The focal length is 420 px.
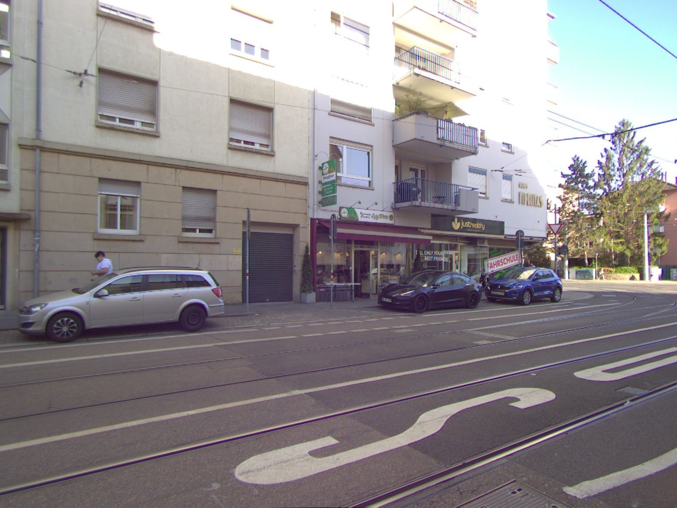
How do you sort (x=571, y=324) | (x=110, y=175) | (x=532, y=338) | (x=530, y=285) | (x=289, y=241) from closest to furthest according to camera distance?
(x=532, y=338) → (x=571, y=324) → (x=110, y=175) → (x=289, y=241) → (x=530, y=285)

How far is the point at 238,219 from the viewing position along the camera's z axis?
14944mm

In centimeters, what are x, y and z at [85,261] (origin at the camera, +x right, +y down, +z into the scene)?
(-753, 22, 1214)

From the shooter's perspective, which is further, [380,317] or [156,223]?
[156,223]

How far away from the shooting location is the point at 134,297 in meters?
9.38

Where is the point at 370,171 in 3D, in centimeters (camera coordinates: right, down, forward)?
(139, -355, 1863)

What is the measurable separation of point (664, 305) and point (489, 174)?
10.8 m

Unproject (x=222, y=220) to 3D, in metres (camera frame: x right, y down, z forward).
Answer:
(-4.12, -1.15, 14.61)

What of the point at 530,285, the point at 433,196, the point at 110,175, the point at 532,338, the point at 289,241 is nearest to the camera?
the point at 532,338

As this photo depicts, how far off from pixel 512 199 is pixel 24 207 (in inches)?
919

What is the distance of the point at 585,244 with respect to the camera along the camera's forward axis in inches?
2243

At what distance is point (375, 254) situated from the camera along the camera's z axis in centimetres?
1919

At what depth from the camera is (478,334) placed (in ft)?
28.9

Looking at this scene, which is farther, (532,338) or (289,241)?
(289,241)

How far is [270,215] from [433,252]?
46.1 ft

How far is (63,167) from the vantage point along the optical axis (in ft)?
38.8

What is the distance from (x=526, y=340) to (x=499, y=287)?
10.3m

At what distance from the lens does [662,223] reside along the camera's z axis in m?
60.2

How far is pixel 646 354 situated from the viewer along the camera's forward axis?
6.97m

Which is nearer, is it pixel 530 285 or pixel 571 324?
pixel 571 324

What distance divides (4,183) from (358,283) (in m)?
13.7

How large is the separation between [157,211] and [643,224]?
68.5m

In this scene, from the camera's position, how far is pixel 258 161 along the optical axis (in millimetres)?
15438
